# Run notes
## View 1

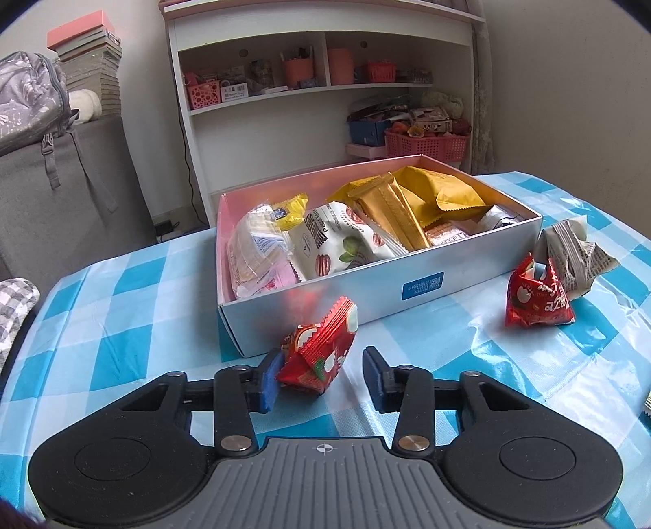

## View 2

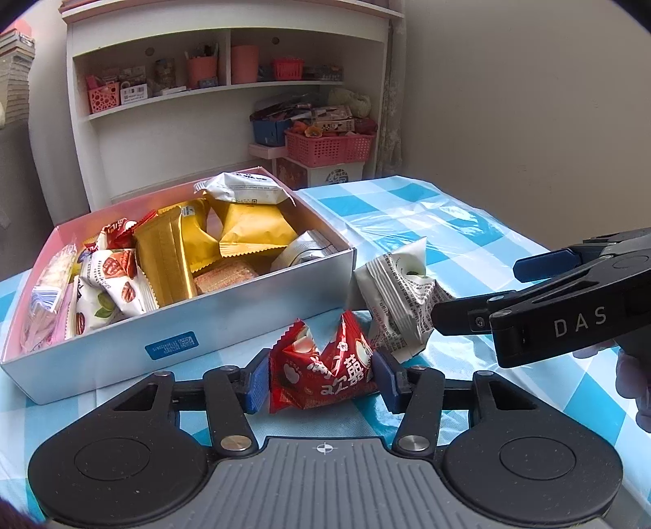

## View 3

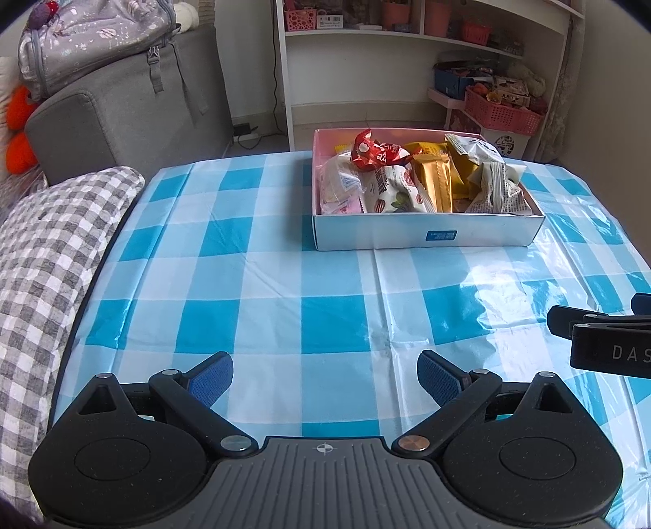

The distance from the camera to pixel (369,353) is 0.235m.
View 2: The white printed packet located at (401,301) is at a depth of 0.166m.
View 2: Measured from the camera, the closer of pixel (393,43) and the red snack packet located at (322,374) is the red snack packet located at (322,374).
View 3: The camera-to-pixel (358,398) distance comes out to 0.212m.
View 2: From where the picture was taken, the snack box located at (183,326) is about 0.156m away.
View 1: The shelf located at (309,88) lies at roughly 0.879m from the camera.
